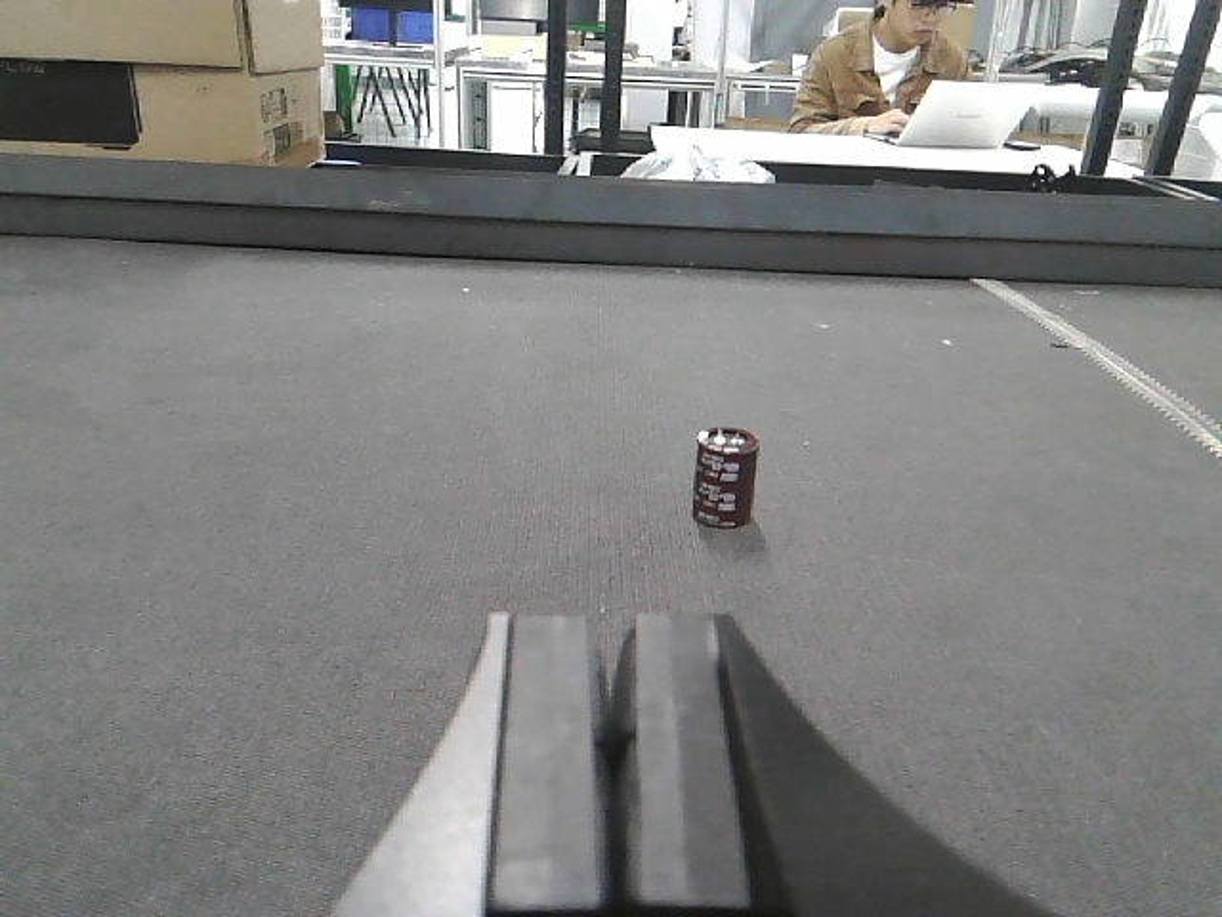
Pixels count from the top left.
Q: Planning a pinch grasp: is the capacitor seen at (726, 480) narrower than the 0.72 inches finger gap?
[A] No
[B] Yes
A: [A]
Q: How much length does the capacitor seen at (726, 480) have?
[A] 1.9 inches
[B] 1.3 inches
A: [A]
